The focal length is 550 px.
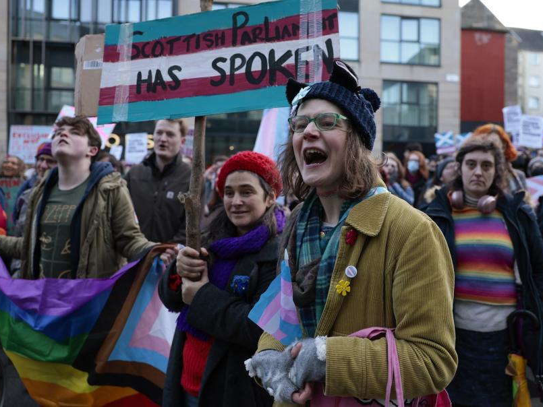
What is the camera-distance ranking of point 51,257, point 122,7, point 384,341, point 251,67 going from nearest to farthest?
point 384,341
point 251,67
point 51,257
point 122,7

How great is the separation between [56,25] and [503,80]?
25.6 m

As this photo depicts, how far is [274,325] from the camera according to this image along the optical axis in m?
1.76

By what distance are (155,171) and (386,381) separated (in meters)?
3.80

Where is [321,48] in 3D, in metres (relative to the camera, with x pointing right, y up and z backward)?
(0.22, 0.68, -2.42)

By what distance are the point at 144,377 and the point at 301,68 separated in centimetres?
200

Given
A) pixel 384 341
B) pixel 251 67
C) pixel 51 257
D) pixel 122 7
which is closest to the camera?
pixel 384 341

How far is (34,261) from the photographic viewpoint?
3624mm

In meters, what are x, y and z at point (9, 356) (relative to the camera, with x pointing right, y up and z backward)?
(-1.63, -0.95, -3.42)

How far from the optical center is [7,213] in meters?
7.46

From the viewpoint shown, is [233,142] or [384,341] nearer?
[384,341]

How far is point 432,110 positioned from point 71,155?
24.7m

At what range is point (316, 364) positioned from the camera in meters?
1.48

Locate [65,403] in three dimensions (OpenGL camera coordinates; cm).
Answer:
(-123, -119, -327)

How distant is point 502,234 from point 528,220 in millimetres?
233

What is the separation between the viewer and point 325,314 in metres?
1.57

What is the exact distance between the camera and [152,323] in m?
3.27

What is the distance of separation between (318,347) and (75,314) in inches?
87.2

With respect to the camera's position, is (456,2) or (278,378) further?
(456,2)

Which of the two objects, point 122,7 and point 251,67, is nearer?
point 251,67

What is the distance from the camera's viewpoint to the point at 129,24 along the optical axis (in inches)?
104

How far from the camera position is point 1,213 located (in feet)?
16.5

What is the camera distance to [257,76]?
251 centimetres
